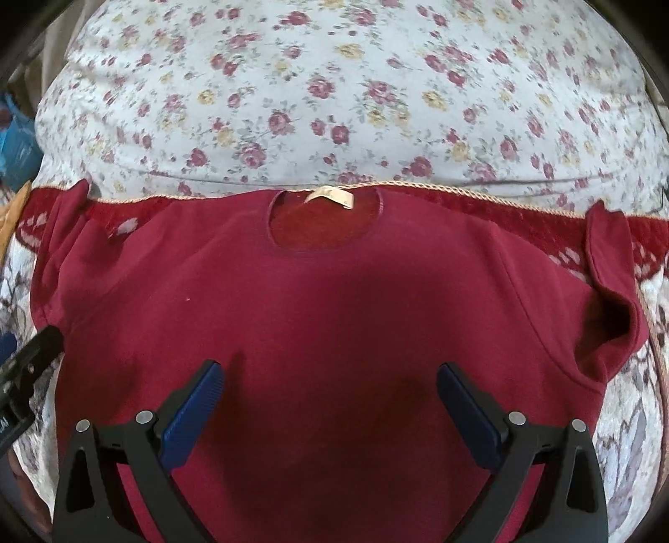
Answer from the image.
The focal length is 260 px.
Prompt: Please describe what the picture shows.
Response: A dark red, round-necked garment is spread out in front of white floral fabric, with black gripper fingers bearing blue pads in the foreground.

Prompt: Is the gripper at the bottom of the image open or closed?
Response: The gripper is open.

Prompt: Would the big floral pillow at column 335, row 92 be more than 43 centimetres from the camera in this shot?
Response: No.

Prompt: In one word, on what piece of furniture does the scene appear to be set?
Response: Bed

Prompt: dist the big floral pillow at column 335, row 92 to the spot at column 278, row 126?
Response: 7.1 centimetres.

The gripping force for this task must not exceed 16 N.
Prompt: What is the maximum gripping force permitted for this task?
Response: 16 N

Prompt: i need the depth for the spot at column 313, row 256
Response: 18.0 centimetres.

